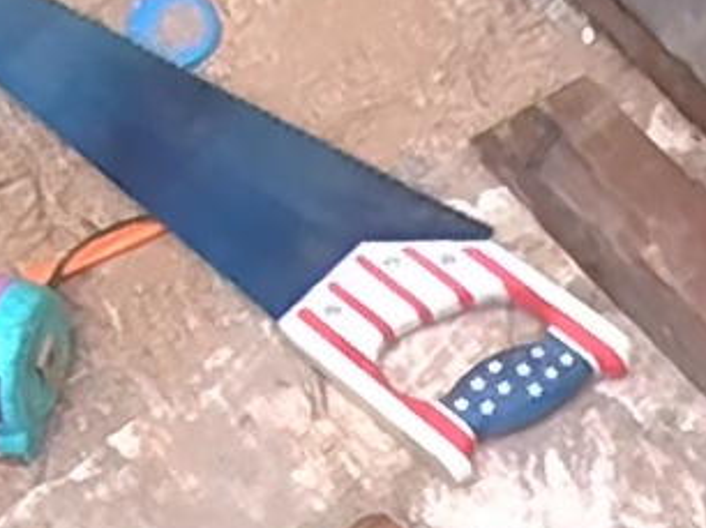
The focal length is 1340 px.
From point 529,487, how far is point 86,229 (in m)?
0.282

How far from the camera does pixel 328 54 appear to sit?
31.68 inches

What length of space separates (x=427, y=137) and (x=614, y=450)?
0.214m

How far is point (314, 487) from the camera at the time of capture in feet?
2.213

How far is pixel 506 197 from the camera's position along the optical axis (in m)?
0.744

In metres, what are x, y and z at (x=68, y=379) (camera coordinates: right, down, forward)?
(-0.149, 0.061, 0.709)

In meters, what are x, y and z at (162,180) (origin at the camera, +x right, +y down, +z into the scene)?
(-0.103, -0.045, 0.743)

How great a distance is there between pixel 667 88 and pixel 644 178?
0.121m

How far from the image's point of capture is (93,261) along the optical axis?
2.420ft

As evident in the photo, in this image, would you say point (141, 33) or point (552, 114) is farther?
point (141, 33)

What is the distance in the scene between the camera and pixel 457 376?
70.0cm

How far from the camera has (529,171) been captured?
0.693 m

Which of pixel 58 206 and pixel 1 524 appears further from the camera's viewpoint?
pixel 58 206

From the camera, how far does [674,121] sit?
0.758m

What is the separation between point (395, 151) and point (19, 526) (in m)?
0.290

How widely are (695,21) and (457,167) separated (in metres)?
0.152

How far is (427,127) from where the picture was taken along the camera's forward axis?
30.44 inches

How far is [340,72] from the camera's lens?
0.799 m

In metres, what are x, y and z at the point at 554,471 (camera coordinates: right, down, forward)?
(0.103, 0.106, 0.671)

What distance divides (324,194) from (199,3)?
160mm
